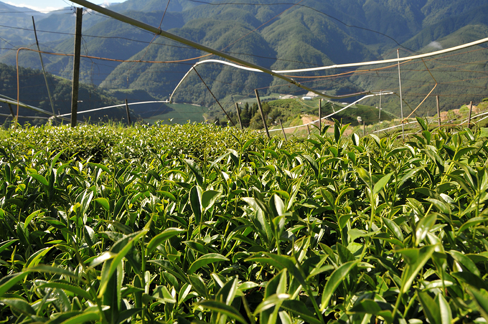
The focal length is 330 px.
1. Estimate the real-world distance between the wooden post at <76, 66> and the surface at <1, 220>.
10.7 ft.
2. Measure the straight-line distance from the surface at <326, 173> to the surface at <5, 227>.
5.2 ft.
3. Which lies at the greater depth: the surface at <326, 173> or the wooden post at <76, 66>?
The wooden post at <76, 66>.
